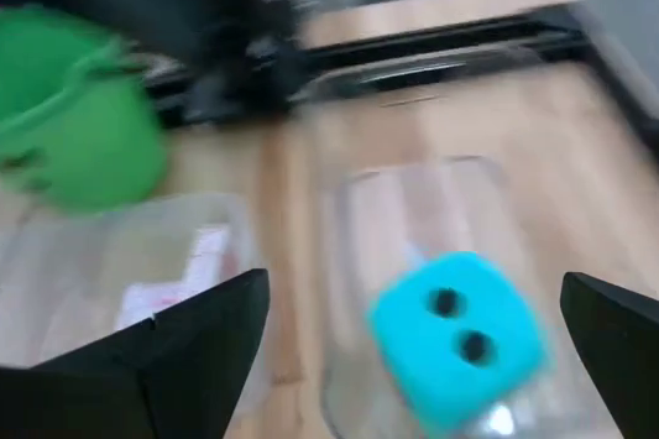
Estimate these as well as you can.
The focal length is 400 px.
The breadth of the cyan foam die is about 80 mm.
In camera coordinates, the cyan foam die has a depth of 212 mm.
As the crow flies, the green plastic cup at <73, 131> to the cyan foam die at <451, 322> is 296 mm.
